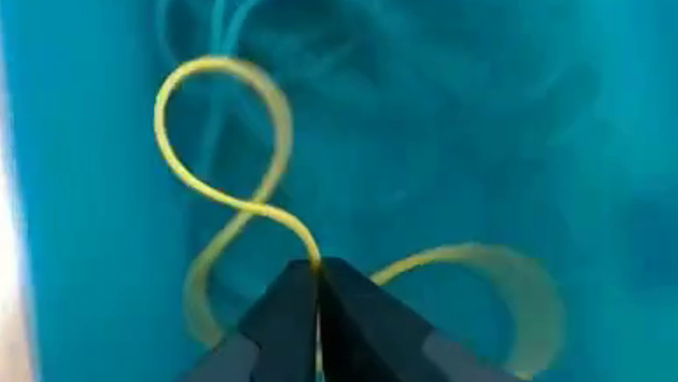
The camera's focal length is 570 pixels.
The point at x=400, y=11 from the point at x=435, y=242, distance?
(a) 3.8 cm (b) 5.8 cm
b
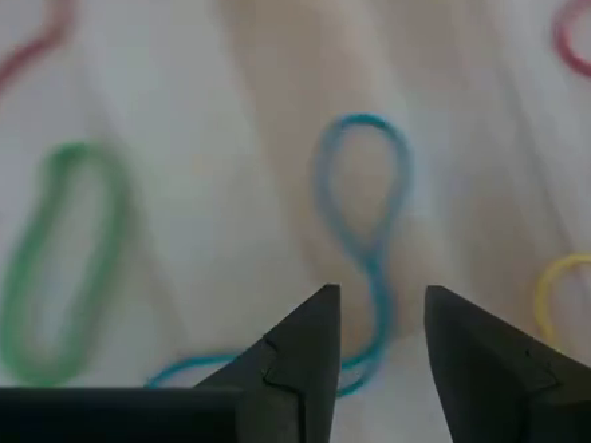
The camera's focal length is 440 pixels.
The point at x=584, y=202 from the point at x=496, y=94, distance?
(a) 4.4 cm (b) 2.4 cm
a
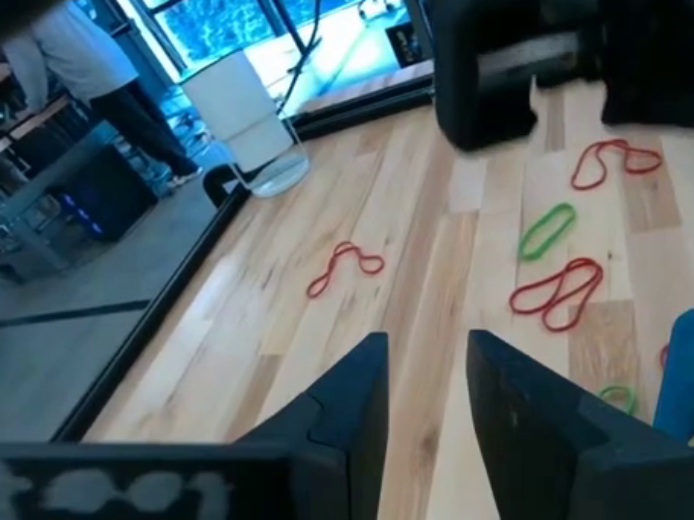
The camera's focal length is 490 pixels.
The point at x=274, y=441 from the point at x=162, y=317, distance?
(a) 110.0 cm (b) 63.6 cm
b
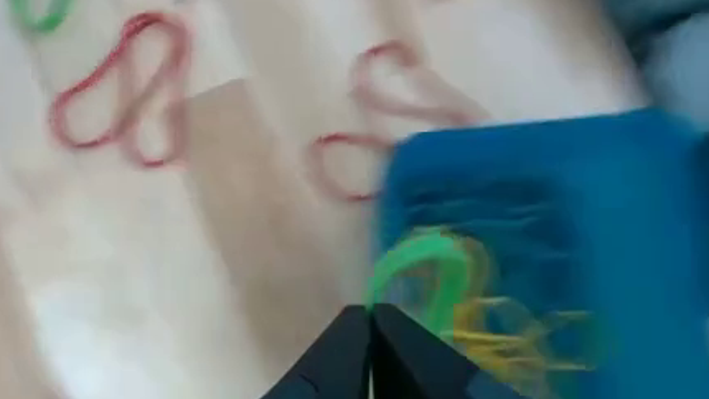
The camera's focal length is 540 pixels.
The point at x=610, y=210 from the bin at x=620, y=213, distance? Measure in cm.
0.4 cm
